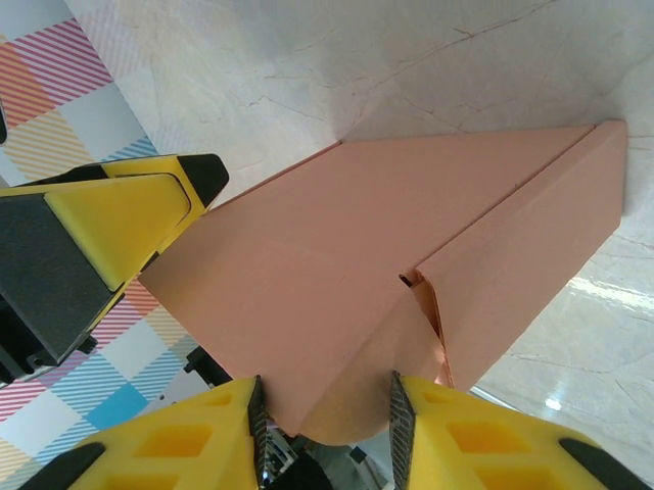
closer one (the surface at [616, 16], the surface at [232, 434]): the surface at [232, 434]
closer one (the surface at [262, 41], the surface at [517, 116]): the surface at [517, 116]
closer one (the surface at [589, 243], the surface at [635, 27]): the surface at [635, 27]
3D dist the surface at [635, 27] to the surface at [232, 434]: 14.8 centimetres
depth of the surface at [84, 409]: 66.9 centimetres
